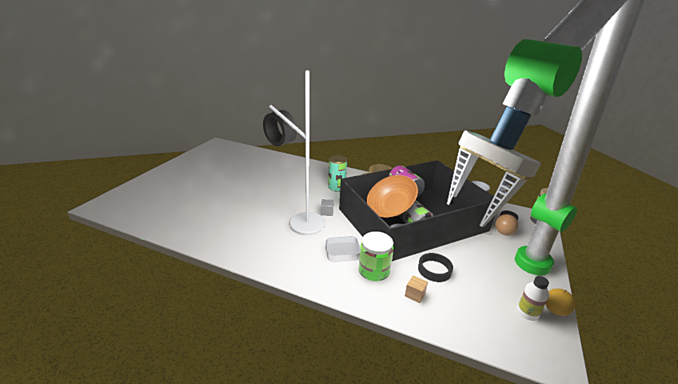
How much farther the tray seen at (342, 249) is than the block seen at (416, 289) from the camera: 18 centimeters.
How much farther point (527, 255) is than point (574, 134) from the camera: 22 centimeters.
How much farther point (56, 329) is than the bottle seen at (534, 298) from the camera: 105 centimeters.
